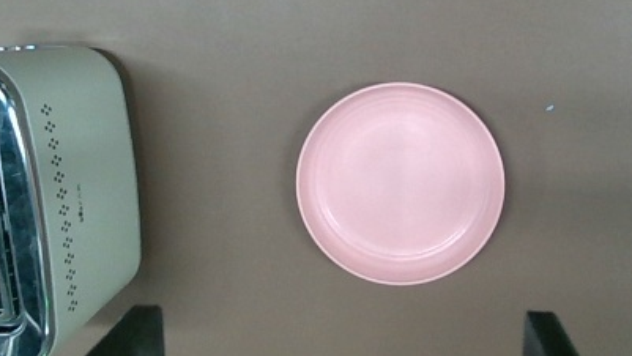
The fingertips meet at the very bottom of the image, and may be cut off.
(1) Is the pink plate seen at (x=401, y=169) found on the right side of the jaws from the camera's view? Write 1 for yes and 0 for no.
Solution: 1
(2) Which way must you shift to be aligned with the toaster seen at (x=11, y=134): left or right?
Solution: Left
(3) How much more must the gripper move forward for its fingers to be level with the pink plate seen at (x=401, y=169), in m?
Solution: Approx. 0.433 m
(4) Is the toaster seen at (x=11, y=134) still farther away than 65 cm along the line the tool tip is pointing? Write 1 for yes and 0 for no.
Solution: 0
